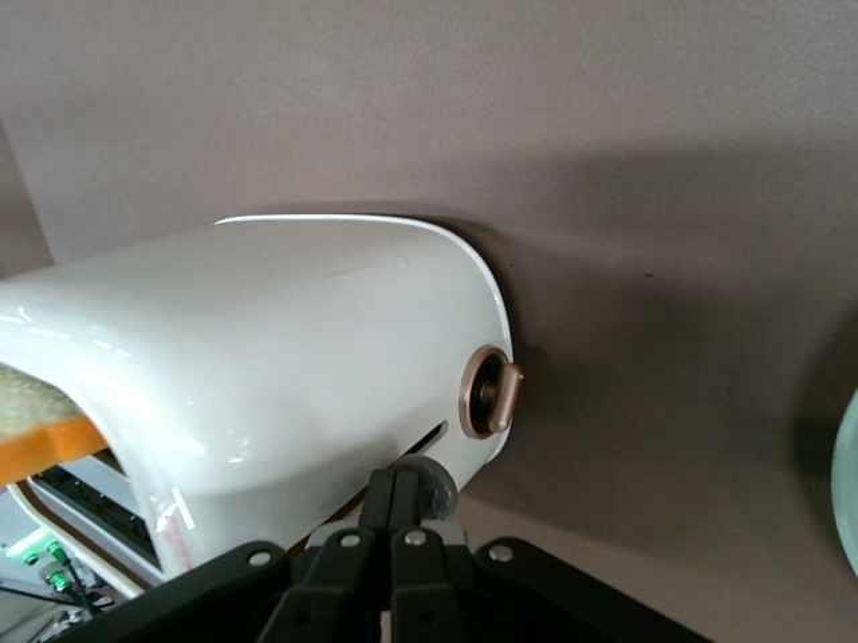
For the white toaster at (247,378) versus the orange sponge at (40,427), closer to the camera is the white toaster.
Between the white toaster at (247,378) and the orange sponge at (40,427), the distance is 8.1 cm.
